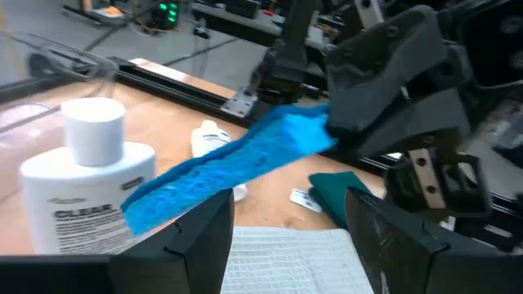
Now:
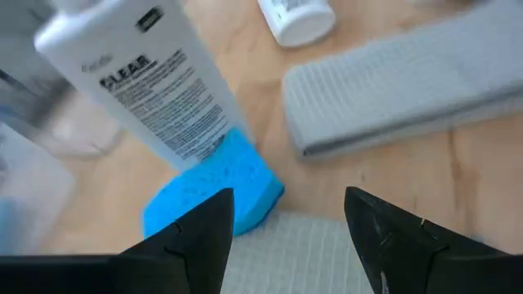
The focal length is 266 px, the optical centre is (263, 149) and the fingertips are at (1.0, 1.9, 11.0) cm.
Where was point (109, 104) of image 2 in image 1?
[45, 228]
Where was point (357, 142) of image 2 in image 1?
out of view
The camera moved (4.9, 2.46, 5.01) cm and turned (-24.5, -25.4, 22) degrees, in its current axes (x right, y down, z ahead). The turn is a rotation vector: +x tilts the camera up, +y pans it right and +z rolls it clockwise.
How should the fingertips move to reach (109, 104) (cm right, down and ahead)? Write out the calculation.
Same point in image 1: (45, 228)
Lens distortion: small
With the camera's turn undone = (45, 228) rotated by (24.5, 25.4, -22) degrees = (217, 147)
Shift in x = 217 − 109 = 108 px
Pixels from centre = 217 − 263 = -46 px
Depth = (focal length × move right − pixels from centre × move ahead) ÷ shift = (266 × 4.9 − (-46) × 5.01) ÷ 108 = (1303.4 − (-230.46)) ÷ 108 = 1533.86 ÷ 108 = 14.2 cm
Right of the camera ≈ -8.4 cm
Down from the camera ≈ -2.5 cm
Offset = (right, down, depth) − fingertips = (-8.4, -2.5, 14.2) − (1.0, 1.9, 11.0) = (-9.4, -4.4, 3.2) cm
Between the fingers? no
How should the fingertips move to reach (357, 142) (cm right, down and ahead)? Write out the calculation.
Same point in image 1: out of view, so can't triangulate
Depth by eye ≈ 20.1 cm
Right of the camera = (x − centre x) × depth ÷ focal length = (357 − 263) × 20.1 ÷ 266 = 7.1 cm
Down from the camera = (y − centre y) × depth ÷ focal length = (142 − 149) × 20.1 ÷ 266 = -0.5 cm
Offset = (right, down, depth) − fingertips = (7.1, -0.5, 20.1) − (1.0, 1.9, 11.0) = (6.1, -2.4, 9.1) cm
Between the fingers? no
